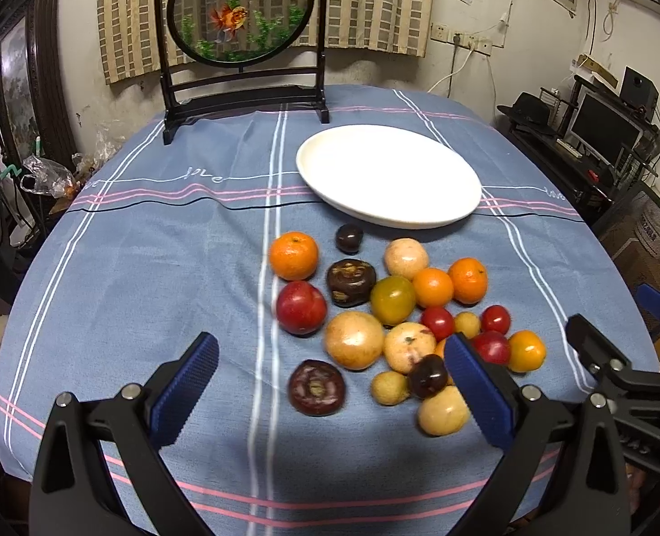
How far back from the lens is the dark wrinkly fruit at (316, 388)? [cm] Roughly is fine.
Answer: 18 centimetres
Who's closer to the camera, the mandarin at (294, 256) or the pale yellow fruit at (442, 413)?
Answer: the pale yellow fruit
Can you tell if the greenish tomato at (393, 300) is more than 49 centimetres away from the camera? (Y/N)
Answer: N
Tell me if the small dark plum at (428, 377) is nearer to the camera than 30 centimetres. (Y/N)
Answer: Y
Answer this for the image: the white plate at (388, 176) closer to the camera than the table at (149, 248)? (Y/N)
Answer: N
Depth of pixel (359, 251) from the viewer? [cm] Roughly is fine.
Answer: 29 centimetres
